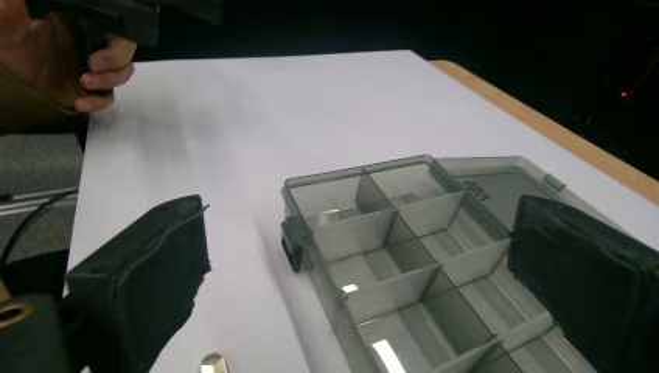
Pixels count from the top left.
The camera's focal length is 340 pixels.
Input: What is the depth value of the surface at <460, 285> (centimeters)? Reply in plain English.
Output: The camera is separated from the surface at <460, 285> by 23.4 centimeters.
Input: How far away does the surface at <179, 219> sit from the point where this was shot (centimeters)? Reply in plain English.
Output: The surface at <179, 219> sits 7.3 centimeters from the camera.
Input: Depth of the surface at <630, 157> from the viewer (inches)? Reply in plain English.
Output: Along the camera's viewing axis, the surface at <630, 157> is 59.7 inches out.
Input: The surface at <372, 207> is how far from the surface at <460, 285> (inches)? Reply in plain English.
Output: The direct distance between the surface at <460, 285> and the surface at <372, 207> works out to 3.3 inches.
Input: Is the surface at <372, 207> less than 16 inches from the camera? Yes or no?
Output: yes
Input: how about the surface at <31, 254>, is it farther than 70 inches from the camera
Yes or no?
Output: no
